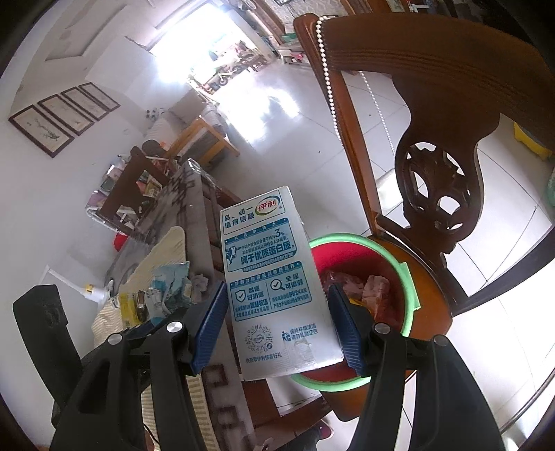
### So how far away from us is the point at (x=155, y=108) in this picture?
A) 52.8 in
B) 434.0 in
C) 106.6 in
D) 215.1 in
C

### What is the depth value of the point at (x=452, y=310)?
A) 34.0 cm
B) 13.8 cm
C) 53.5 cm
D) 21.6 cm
A

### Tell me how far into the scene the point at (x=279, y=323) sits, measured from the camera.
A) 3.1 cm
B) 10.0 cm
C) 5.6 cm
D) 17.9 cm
B

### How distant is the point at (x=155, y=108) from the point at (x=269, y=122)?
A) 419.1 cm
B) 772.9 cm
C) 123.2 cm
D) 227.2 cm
D

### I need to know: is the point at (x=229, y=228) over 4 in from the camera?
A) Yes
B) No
A

